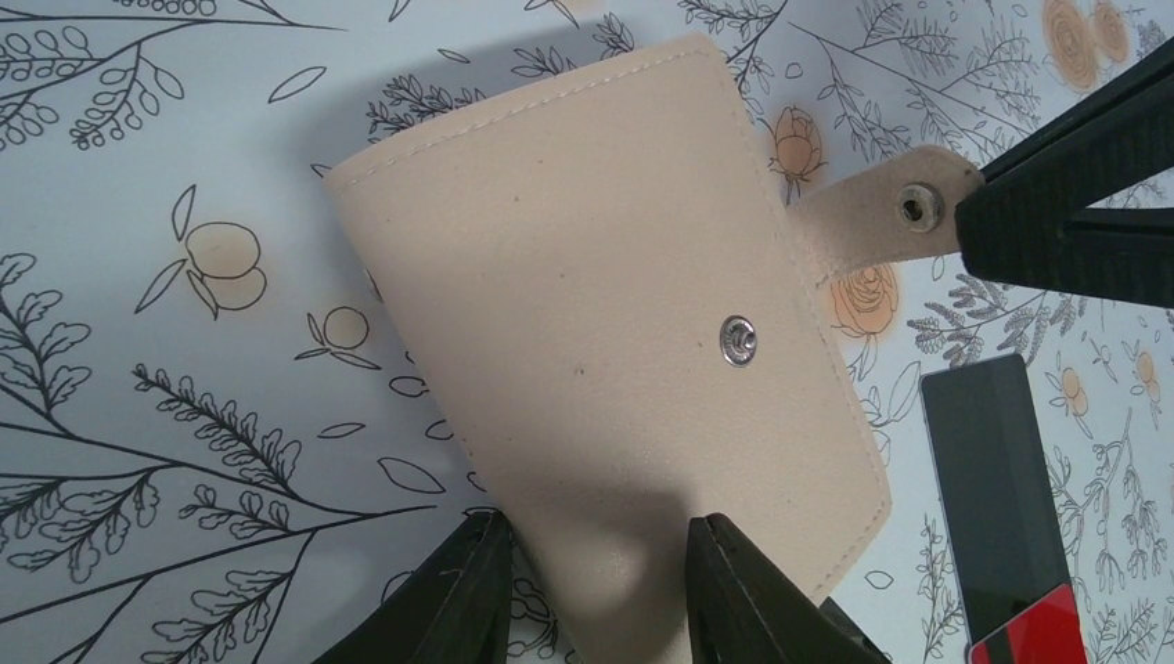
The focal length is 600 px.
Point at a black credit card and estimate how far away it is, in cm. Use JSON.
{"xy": [976, 397], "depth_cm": 17.1}
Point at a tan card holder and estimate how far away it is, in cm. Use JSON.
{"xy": [568, 222], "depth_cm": 9.0}
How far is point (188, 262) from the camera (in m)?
0.09
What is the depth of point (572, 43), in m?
0.12
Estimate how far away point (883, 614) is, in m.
0.14
